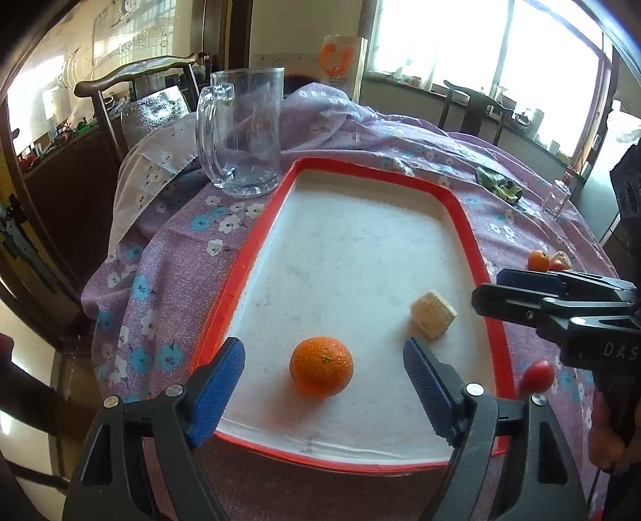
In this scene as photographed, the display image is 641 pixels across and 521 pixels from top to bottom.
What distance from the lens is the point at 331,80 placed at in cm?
60.1

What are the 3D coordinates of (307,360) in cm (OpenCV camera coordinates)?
(-0.9, 4.7, 12.7)

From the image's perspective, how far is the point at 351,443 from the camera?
124 mm

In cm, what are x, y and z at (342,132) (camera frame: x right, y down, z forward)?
(3.2, -24.8, 37.9)

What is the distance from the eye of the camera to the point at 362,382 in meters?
0.151

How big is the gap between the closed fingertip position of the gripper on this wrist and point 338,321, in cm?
5.0

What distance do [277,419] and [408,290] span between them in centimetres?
14.7

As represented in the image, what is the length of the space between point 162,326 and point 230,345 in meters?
0.102

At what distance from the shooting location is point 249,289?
18.7 centimetres

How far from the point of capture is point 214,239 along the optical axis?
0.224 m

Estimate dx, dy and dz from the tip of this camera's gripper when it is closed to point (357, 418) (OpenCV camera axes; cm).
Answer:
(2.1, 5.5, 0.4)

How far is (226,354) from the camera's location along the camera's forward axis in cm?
9.4

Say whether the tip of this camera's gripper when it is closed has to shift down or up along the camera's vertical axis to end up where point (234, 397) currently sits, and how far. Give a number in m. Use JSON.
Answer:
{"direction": "down", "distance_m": 0.043}

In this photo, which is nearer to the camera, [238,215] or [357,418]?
[357,418]

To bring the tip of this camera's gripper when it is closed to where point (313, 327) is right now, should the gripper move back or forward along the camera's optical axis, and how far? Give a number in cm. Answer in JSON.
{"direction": "forward", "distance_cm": 4.4}

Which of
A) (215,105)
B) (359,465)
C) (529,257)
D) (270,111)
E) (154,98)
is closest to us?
(359,465)

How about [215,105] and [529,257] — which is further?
[529,257]

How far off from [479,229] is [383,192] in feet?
0.475

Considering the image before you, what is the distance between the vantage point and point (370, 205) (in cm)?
27.8

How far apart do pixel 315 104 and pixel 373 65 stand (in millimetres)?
1420

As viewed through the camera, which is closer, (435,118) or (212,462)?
(212,462)

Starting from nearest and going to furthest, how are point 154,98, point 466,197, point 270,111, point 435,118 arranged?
point 270,111 → point 466,197 → point 154,98 → point 435,118

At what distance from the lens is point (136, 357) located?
5.99 inches

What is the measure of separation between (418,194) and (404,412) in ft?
0.854

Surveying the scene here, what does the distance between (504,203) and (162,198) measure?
53.6 cm

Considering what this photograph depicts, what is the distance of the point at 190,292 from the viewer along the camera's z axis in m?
0.183

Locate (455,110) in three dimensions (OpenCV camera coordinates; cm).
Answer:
(80.6, -101.1, 111.0)
